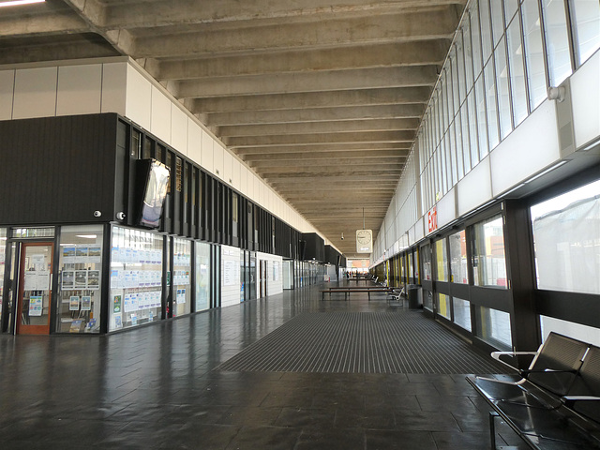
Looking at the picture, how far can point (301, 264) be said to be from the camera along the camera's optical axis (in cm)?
3519

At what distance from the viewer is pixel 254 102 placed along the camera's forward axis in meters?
12.4

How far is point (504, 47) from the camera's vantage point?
5555 millimetres

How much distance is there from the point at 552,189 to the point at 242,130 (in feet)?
37.4

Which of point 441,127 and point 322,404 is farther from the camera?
point 441,127

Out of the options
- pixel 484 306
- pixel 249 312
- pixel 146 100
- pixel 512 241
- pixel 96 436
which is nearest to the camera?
pixel 96 436

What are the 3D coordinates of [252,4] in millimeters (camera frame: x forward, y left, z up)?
(7551, 888, 4141)

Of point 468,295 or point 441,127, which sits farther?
point 441,127

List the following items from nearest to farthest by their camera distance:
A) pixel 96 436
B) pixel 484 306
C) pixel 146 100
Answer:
pixel 96 436 → pixel 484 306 → pixel 146 100

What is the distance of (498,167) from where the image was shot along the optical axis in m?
5.40

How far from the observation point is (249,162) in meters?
19.2

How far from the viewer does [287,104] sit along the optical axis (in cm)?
1229

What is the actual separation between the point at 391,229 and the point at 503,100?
23094 mm

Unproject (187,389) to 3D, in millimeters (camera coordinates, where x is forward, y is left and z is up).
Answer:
(4523, 1259, -1849)

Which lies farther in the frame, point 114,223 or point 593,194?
point 114,223

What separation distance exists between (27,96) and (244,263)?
10796mm

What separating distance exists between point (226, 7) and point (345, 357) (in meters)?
6.67

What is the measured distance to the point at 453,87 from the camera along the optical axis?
889 centimetres

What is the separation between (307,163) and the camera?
19.1 metres

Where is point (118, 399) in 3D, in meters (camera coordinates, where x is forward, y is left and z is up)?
(4.18, 1.89, -1.82)

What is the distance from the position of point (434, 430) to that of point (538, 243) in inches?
125

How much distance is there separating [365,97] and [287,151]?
205 inches

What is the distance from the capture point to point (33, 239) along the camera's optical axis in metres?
9.05
